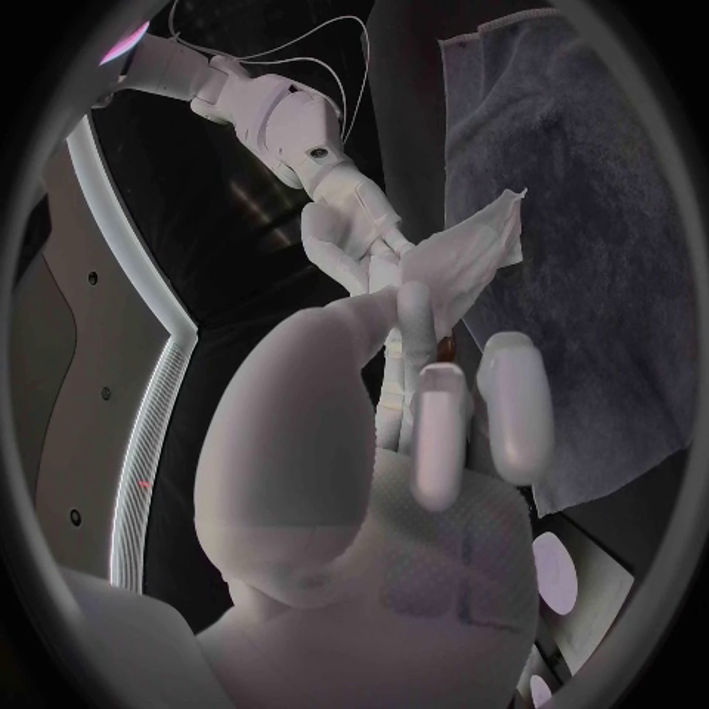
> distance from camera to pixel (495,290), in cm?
18.2 centimetres
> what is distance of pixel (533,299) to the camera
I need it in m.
0.128 metres
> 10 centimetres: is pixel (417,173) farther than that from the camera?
yep
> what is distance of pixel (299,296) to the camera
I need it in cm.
111.5 centimetres
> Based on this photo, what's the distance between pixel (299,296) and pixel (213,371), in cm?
64.1 centimetres
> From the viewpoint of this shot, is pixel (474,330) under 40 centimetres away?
yep
